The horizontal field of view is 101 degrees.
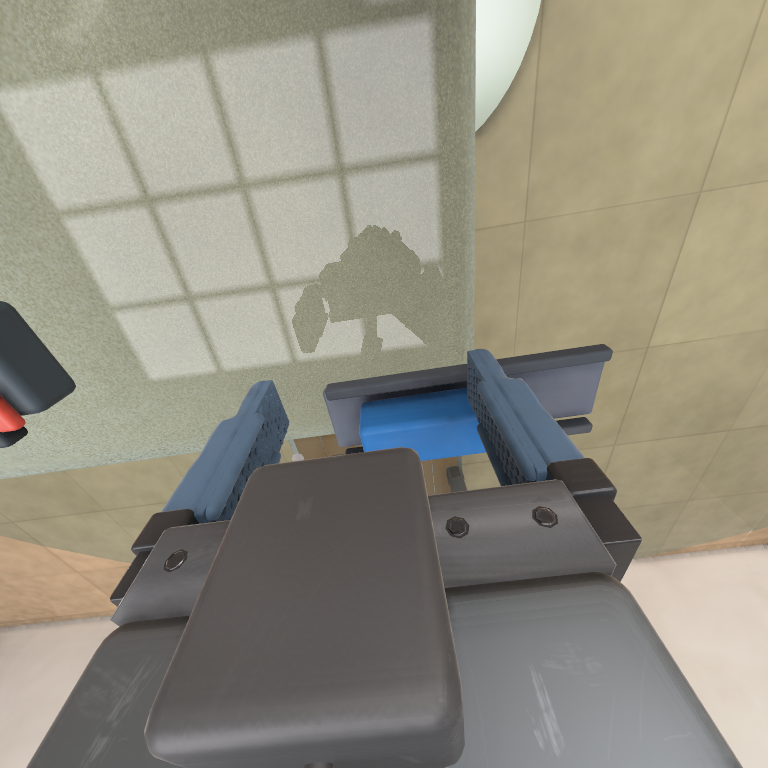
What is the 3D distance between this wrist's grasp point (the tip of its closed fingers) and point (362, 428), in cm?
3.2

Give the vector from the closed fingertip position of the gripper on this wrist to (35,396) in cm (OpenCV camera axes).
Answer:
(-18.8, 0.5, 1.5)

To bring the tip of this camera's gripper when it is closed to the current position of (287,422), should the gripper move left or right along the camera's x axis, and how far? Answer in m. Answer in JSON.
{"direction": "left", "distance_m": 0.045}

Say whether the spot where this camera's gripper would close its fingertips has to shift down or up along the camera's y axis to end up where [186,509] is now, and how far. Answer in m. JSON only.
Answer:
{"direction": "down", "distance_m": 0.034}

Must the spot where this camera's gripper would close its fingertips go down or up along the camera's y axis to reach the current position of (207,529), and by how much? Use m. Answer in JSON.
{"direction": "down", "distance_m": 0.032}

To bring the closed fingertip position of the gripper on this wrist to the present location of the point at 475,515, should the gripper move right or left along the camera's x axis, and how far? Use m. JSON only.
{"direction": "right", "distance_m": 0.025}

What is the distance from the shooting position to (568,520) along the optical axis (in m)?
0.062

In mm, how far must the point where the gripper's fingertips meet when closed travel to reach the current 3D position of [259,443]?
59

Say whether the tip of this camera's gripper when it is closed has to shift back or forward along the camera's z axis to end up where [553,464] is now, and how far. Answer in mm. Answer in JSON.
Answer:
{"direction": "back", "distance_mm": 74}

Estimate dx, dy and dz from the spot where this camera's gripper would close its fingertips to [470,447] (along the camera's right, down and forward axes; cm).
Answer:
(5.7, 3.5, 2.7)

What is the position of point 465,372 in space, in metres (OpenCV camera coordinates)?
(0.048, -0.007, 0.183)

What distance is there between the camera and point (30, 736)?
1.524m

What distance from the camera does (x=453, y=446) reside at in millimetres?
184

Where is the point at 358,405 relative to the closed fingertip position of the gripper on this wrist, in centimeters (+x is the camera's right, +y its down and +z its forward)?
(-1.1, 1.2, 4.7)

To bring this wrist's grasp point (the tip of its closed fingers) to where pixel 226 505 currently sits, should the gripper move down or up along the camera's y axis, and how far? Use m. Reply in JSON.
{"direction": "down", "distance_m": 0.037}

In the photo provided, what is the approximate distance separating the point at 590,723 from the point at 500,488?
3.7cm

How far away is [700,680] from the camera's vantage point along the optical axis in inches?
53.01

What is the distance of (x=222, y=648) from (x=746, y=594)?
2.608 metres

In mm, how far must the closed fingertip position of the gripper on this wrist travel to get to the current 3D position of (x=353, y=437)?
73

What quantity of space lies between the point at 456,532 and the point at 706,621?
2389mm
